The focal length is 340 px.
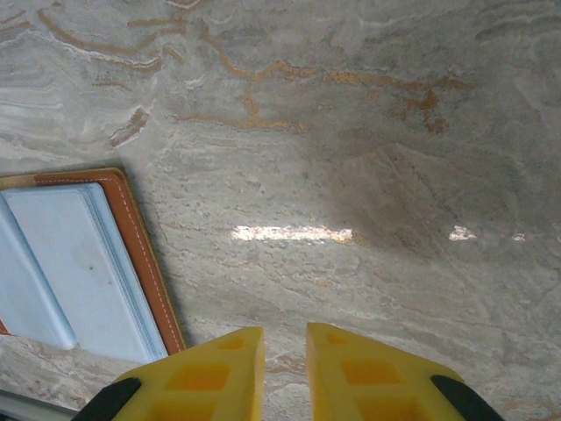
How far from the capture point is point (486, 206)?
0.095 meters

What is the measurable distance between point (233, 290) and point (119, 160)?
0.071 metres

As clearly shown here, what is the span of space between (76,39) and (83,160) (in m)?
0.048

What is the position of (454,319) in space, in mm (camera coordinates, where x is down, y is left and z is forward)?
(36, -58, 114)

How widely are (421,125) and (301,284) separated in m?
0.071

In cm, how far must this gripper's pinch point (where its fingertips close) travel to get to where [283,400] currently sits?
9.1

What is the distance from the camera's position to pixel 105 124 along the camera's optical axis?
132mm

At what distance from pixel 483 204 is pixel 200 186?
9.3cm

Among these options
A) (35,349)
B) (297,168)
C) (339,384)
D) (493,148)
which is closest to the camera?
(339,384)

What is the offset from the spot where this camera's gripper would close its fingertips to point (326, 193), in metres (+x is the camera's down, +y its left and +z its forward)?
(-0.041, -0.013, 0.018)

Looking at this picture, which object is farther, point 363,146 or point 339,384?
point 363,146

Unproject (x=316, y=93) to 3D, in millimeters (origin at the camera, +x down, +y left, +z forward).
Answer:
(-34, -10, 99)

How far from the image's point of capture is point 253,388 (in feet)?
0.224

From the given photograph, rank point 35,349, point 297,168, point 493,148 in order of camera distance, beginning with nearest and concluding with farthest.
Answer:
point 493,148, point 297,168, point 35,349

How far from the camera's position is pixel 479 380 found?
0.394 ft

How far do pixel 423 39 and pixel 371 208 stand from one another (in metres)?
0.048

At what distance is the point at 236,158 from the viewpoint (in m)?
0.118

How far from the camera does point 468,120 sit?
8.8 centimetres

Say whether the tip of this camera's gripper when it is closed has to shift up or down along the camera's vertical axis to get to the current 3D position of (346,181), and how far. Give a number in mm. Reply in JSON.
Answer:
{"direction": "up", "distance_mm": 44}

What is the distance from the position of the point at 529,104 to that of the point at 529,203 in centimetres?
2.6

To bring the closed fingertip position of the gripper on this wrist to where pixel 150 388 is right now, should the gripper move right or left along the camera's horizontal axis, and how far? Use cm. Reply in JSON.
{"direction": "left", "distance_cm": 2.5}

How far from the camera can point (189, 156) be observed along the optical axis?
0.124 metres

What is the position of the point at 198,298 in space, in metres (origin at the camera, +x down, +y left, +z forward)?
(0.040, 0.038, 0.155)

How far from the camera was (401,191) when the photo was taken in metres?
0.102

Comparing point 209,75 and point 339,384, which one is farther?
point 209,75

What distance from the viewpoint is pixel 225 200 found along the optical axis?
0.416 ft

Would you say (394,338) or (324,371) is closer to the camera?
(324,371)
